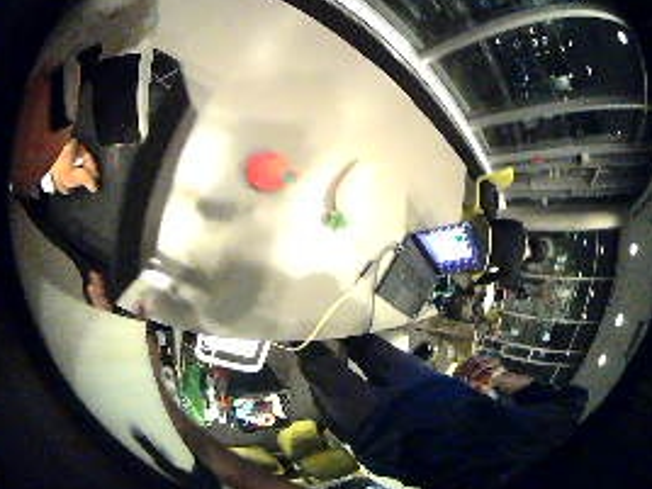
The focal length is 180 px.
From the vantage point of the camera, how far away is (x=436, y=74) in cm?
119.9

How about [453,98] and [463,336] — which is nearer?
[463,336]

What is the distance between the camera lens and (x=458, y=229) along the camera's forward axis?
532 mm

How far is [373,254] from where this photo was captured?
0.591 metres

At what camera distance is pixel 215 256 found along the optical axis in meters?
0.366

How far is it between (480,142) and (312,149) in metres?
3.298

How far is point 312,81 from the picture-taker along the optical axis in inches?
14.16

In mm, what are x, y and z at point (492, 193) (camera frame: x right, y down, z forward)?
(1893, -446, 1515)

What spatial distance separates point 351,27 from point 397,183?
171.9 cm

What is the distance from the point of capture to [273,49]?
11.15 inches

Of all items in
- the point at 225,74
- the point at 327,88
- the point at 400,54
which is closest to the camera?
the point at 225,74

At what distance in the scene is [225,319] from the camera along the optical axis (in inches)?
15.84

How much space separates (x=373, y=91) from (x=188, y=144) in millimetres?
582

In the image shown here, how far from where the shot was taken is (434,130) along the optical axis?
2.186 feet

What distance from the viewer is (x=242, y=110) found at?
0.310m

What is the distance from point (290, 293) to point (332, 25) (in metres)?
2.171

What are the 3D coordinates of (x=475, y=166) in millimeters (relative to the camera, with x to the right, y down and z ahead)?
(2595, -1174, 2319)

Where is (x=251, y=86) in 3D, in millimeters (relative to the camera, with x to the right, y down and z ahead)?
(-185, -349, 299)

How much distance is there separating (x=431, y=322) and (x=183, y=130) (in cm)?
194.5

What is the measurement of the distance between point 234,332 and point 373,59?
7.611 feet

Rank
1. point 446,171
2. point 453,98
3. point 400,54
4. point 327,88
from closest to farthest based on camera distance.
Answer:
point 327,88 < point 446,171 < point 400,54 < point 453,98

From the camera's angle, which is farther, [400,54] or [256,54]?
[400,54]
